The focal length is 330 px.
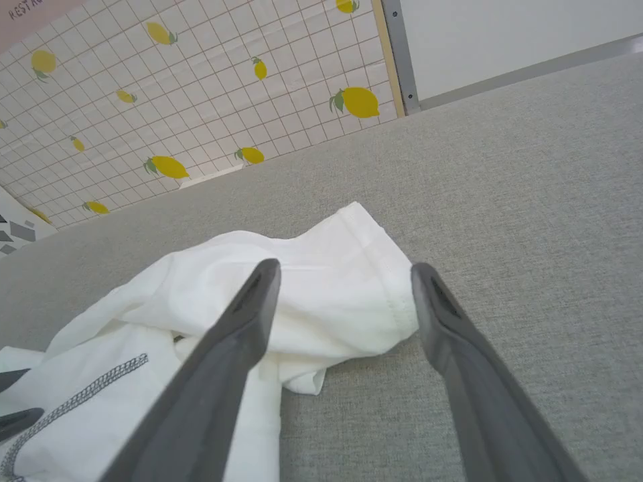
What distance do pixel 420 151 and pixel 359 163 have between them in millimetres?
60

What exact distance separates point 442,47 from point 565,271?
0.904 meters

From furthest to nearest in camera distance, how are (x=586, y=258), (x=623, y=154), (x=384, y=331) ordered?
1. (x=623, y=154)
2. (x=586, y=258)
3. (x=384, y=331)

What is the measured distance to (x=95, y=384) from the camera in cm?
18.4

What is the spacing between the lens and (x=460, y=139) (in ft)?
0.979

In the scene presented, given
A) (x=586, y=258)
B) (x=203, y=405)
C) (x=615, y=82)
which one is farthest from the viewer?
(x=615, y=82)

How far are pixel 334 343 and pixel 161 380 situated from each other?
97mm

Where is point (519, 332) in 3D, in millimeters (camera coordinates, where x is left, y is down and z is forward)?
(-107, 50, 173)

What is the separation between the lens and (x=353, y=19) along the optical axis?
2.317 ft

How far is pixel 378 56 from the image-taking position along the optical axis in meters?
0.755

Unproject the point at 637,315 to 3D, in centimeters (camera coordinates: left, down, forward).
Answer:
(-16.2, 3.8, 15.8)

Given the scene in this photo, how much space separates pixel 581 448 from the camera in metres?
0.133

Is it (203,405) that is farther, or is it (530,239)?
(530,239)

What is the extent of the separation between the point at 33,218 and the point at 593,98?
5.061ft

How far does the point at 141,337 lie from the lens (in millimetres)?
198

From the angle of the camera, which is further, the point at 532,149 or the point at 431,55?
the point at 431,55

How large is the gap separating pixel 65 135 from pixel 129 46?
0.365 meters

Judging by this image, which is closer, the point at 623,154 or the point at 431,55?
the point at 623,154

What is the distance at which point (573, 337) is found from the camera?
0.162 m

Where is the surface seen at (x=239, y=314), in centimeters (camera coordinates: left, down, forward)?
(2.0, 1.8, 8.0)

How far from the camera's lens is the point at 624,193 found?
0.206m

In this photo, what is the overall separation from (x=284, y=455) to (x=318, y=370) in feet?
0.150

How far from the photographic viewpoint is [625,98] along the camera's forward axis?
261 mm
